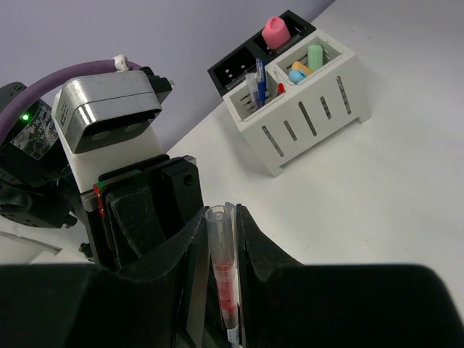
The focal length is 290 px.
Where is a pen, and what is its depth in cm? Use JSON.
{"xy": [259, 64], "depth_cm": 44.7}
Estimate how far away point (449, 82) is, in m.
0.43
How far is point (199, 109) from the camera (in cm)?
73.0
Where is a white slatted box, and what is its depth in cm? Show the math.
Pixel: (317, 105)
Edge pixels: (247, 140), (358, 63)
Size in pixels = sqrt((358 - 247)^2 + (140 - 63)^2) = 135 px
Real size: about 18.7 cm
Depth = focal length * real size / size in pixels = 290 * 18.7 / 135 = 40.2 cm
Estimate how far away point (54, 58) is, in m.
0.54
